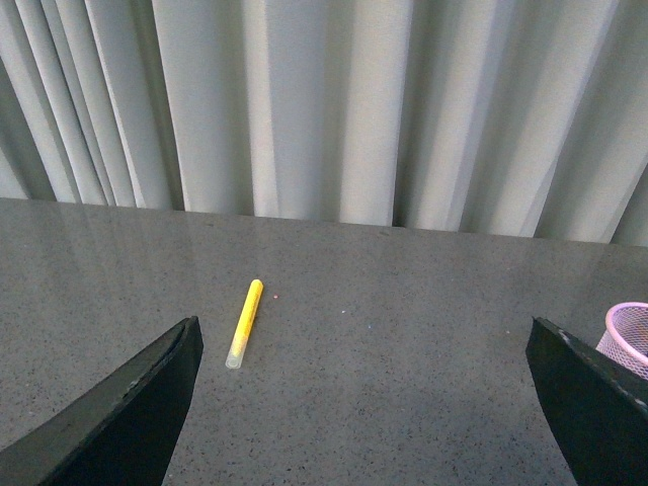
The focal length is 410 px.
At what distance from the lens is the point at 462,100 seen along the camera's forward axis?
0.553m

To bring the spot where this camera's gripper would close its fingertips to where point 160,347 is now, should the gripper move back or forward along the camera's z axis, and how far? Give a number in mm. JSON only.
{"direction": "back", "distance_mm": 17}

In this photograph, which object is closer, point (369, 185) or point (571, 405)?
point (571, 405)

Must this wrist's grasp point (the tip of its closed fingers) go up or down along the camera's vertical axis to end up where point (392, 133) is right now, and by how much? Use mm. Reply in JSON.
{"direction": "up", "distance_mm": 189}

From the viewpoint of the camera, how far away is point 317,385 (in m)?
0.391

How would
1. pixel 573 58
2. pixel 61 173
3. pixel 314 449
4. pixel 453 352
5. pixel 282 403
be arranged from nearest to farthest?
1. pixel 314 449
2. pixel 282 403
3. pixel 453 352
4. pixel 573 58
5. pixel 61 173

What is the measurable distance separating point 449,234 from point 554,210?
0.608 ft

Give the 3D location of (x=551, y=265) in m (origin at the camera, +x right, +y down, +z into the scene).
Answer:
(0.338, 0.025, 0.597)

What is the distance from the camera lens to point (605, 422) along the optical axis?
0.247 ft

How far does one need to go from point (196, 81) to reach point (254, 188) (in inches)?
7.14

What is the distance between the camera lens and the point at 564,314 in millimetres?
502

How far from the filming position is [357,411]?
1.206 feet

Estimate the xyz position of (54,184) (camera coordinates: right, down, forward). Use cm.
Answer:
(-46.7, -11.1, 69.3)

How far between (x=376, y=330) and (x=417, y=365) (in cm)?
6.3

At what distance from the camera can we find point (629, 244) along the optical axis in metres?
0.674

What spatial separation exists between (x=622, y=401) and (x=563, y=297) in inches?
20.99

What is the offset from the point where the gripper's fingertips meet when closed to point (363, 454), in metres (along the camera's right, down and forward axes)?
(0.024, 0.149, 0.231)

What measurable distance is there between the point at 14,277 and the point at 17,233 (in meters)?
0.128

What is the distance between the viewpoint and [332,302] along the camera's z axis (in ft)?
1.640

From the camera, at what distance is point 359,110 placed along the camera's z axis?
58.1cm

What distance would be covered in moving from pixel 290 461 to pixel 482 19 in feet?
1.764

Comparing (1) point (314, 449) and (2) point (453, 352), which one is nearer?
(1) point (314, 449)

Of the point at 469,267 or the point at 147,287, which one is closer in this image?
the point at 147,287

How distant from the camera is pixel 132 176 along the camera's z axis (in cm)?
65.9

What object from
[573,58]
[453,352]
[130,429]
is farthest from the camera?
[573,58]

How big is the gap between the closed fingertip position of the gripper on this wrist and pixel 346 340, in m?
0.352

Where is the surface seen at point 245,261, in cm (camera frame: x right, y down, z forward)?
(-11.0, 1.8, 57.0)
